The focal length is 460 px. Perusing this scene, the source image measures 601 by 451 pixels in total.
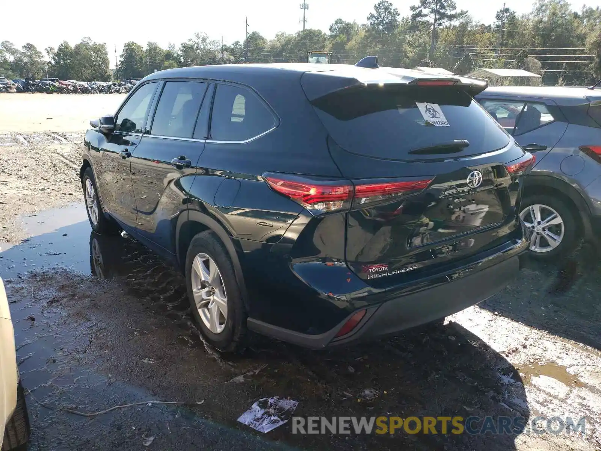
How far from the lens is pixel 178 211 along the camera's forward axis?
3.34m

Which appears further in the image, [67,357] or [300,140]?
[67,357]

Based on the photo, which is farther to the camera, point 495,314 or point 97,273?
point 97,273

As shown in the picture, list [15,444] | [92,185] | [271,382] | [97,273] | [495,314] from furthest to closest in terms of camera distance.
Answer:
1. [92,185]
2. [97,273]
3. [495,314]
4. [271,382]
5. [15,444]

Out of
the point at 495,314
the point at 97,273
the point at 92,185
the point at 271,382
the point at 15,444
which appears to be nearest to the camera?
the point at 15,444

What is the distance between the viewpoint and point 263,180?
2.60 metres

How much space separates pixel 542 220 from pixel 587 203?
537mm

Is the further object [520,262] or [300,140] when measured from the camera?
[520,262]

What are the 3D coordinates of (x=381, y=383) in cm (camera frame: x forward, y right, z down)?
(293, 51, 99)

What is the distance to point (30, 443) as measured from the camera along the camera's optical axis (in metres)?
2.43

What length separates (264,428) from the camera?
2.55 meters

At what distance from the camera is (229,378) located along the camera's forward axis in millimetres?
2975

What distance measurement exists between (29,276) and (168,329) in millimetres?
1958

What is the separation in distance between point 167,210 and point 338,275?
67.8 inches

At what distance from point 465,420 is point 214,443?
1.39 m

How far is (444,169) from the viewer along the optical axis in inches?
99.6

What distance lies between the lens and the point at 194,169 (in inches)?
126

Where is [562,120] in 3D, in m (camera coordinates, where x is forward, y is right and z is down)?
(4.61, 2.60, -1.04)

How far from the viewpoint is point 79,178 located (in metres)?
9.09

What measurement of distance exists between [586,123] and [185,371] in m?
4.22

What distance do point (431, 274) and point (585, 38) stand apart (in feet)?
251

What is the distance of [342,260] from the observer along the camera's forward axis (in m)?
2.40

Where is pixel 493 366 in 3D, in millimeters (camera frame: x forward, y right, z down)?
(3109, 1290, 944)
